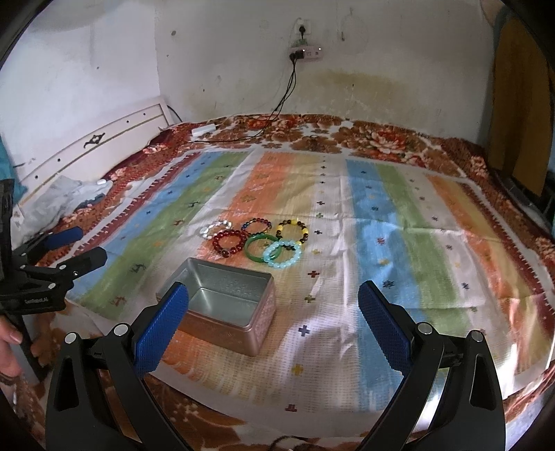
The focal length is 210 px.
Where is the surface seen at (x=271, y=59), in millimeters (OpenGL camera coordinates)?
(-28, 903, -887)

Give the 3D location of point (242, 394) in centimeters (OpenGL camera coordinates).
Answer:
(-4.2, -20.5, -20.1)

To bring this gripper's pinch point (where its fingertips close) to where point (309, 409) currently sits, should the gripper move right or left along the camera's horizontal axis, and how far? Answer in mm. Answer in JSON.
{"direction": "right", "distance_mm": 38}

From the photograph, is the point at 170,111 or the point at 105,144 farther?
the point at 170,111

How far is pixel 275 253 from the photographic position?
0.41m

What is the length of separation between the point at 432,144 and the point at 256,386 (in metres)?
1.20

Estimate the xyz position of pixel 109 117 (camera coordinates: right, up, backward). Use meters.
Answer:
(-0.923, 0.611, -0.788)

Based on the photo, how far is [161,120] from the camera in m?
1.15

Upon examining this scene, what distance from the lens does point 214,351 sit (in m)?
0.25

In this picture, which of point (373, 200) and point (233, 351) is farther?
point (373, 200)

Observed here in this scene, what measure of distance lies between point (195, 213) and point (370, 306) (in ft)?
1.65

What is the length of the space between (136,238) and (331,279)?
0.45 meters

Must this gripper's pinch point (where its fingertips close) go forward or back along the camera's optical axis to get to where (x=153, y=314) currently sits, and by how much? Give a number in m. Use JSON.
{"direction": "back", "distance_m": 0.053}

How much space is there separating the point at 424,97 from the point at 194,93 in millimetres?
1365

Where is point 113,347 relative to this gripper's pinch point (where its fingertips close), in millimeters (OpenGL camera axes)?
(-60, -7, 78)

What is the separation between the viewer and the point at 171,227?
48.0 cm

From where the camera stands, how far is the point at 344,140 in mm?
909

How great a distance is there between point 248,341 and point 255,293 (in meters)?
0.09

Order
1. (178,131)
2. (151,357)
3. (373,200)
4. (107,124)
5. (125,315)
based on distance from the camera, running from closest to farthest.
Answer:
(151,357) < (125,315) < (373,200) < (107,124) < (178,131)

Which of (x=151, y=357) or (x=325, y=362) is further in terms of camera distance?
(x=325, y=362)

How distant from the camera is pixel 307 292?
1.074 ft

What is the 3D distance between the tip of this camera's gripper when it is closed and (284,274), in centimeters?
24.4

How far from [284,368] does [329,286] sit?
0.503ft

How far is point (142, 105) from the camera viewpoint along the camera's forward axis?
0.99m

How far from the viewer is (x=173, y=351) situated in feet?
0.80

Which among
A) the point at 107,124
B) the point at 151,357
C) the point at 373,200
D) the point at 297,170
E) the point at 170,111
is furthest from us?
the point at 170,111

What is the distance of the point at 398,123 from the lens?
0.93 meters
